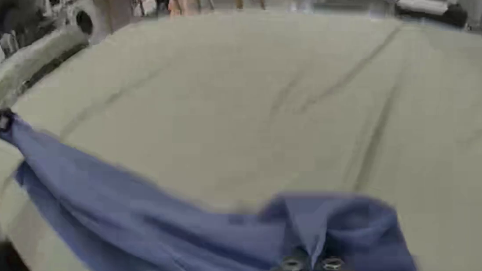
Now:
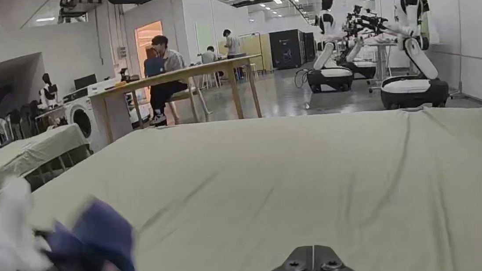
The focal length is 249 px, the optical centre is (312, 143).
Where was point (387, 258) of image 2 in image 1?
[300, 149]
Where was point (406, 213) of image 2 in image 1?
[343, 110]
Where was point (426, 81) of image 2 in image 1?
[445, 5]
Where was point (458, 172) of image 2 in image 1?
[425, 85]
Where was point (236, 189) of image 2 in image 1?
[194, 71]
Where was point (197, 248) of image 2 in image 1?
[140, 122]
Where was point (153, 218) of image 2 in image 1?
[116, 99]
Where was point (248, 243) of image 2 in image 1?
[182, 119]
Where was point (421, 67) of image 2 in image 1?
out of view
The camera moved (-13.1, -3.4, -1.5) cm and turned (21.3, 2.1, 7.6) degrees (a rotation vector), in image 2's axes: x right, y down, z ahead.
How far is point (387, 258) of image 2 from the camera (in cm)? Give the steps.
Match in image 1: (300, 149)
Lens distortion: too large to triangulate
Depth ≈ 33.4 cm
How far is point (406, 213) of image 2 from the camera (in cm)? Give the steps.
Match in image 1: (343, 110)
Lens distortion: too large to triangulate
Depth ≈ 42.3 cm
